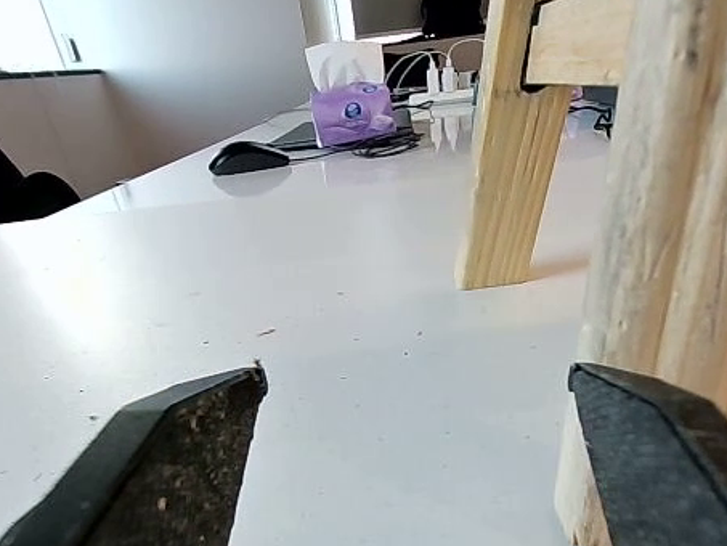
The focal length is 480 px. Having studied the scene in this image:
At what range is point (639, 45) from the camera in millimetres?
99

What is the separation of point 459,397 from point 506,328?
0.215 ft

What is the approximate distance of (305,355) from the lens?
240 millimetres

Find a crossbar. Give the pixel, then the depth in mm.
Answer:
(581,31), 170 mm

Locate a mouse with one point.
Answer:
(251, 158)

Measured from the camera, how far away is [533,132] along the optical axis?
0.240 m

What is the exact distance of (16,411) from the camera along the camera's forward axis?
0.223 meters

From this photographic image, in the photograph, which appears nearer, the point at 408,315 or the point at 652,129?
the point at 652,129

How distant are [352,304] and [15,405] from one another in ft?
0.558

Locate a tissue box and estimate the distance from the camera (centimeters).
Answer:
[352, 100], 77.5 centimeters

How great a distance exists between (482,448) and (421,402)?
37 millimetres

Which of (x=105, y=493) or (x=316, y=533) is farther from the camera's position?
(x=316, y=533)

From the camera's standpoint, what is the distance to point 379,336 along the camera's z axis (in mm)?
250

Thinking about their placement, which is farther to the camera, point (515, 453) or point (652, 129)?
point (515, 453)

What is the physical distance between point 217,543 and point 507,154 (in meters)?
0.220

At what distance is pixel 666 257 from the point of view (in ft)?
0.328

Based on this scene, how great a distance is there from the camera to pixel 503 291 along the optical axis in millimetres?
285

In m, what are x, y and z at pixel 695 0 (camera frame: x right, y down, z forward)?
(0.058, -0.047, 0.088)

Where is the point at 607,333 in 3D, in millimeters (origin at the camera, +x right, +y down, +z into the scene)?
(58, 14, 110)

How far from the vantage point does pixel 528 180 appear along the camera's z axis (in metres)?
0.253
